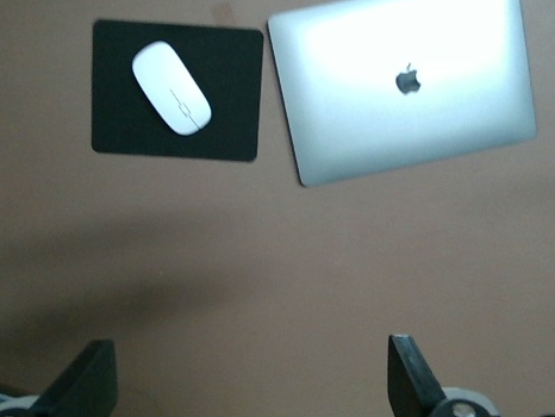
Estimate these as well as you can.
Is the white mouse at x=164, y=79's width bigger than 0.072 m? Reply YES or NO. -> NO
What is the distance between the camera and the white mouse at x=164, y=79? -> About 21.4 in.
